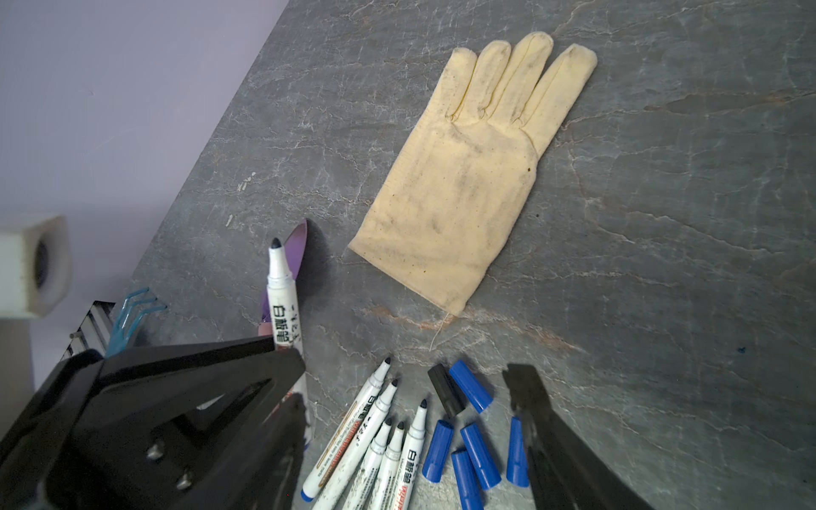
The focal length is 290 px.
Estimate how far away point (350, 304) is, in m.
0.276
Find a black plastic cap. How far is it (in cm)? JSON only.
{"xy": [449, 392], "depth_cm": 20.9}
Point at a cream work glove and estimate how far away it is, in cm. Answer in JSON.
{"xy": [446, 208], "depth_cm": 25.5}
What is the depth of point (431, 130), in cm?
28.2
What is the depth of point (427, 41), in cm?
33.5
